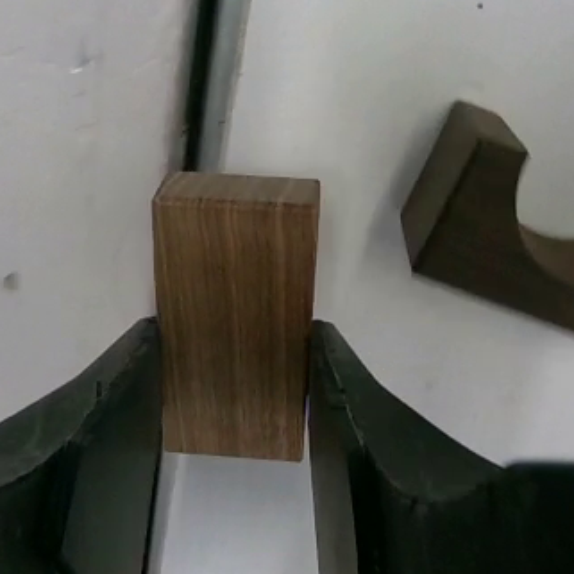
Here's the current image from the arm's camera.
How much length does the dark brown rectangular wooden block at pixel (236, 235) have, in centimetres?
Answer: roughly 5.9 centimetres
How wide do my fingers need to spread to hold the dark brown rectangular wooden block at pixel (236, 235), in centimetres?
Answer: roughly 2.9 centimetres
